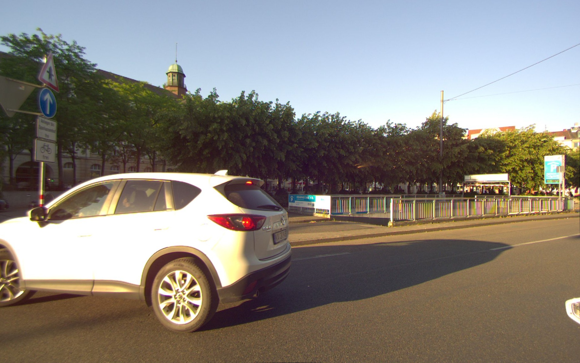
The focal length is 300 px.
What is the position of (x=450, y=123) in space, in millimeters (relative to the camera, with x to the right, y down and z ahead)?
(15882, -5759, 29882)

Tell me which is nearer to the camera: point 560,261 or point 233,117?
point 560,261

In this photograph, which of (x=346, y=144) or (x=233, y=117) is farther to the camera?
(x=346, y=144)

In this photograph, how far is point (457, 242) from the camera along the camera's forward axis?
860cm

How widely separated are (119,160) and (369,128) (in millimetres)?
45403

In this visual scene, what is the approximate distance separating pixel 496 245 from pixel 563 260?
1660mm

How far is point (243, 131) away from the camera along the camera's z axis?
18.6m

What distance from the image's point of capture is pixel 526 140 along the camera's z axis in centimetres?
3184

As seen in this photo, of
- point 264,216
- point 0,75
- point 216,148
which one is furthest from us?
point 216,148

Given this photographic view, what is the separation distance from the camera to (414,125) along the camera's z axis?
31064 mm

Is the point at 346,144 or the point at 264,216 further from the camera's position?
the point at 346,144

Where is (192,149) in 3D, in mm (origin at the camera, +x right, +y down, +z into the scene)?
(-5651, -1845, 16826)

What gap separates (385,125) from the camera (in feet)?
95.7

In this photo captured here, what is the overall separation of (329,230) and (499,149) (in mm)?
29707

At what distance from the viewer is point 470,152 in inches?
1177

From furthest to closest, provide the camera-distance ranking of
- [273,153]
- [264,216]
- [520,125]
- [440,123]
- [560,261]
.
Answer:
[520,125] > [440,123] > [273,153] > [560,261] > [264,216]

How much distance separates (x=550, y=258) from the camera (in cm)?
643

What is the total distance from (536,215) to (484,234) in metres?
10.0

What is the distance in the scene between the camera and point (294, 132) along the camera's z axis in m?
22.8

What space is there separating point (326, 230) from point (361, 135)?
18.3m

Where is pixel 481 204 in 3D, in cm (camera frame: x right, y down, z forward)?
(996, 108, 1569)

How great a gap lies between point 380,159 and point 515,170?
16.5 meters

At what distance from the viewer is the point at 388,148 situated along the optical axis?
27382mm
